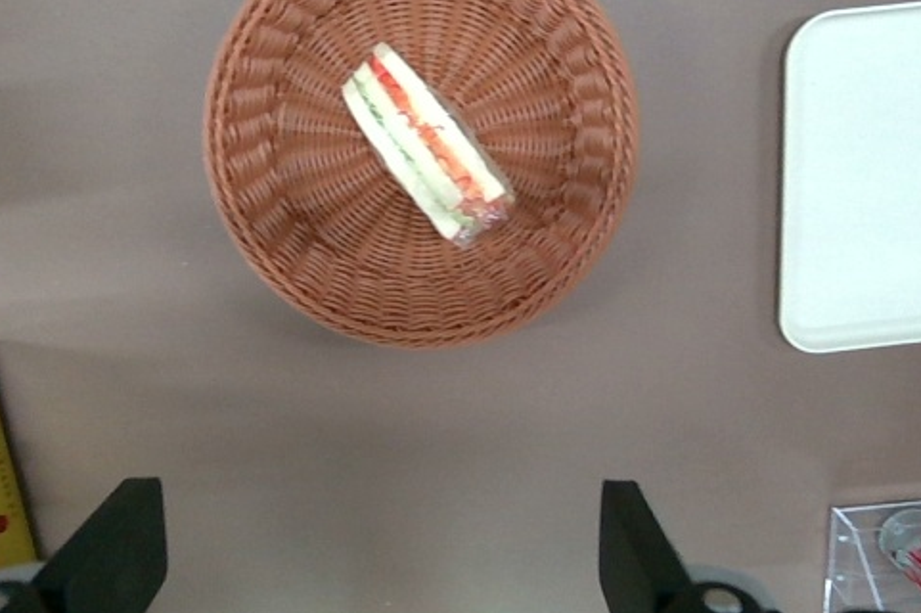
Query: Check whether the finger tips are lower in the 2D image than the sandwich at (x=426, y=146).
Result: Yes.
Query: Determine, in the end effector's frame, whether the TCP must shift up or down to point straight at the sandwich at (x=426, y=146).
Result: Up.
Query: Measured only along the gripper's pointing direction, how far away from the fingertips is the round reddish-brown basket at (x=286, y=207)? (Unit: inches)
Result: 15.7 inches.
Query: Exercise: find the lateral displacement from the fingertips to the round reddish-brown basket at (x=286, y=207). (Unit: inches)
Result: 4.0 inches left.
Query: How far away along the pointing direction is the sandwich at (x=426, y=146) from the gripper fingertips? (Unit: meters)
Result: 0.312 meters.
